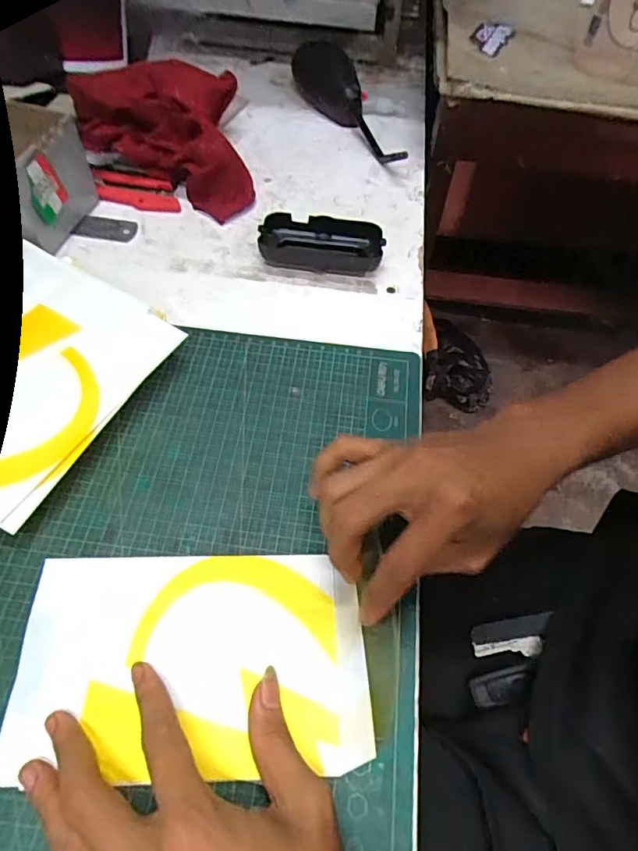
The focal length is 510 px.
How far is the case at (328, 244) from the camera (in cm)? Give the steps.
Edges: (258, 239), (383, 249)
True span: about 11.8 cm
Apparent span = sqrt((383 - 258)^2 + (249 - 239)^2) = 125 px
Distance from the camera = focal length * true span / apparent span = 510 * 11.8 / 125 = 48.1 cm
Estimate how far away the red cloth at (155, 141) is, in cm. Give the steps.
Edges: (67, 87), (237, 87)
True span: about 17.4 cm
Apparent span = 237 - 67 = 170 px
Distance from the camera = focal length * true span / apparent span = 510 * 17.4 / 170 = 52.2 cm
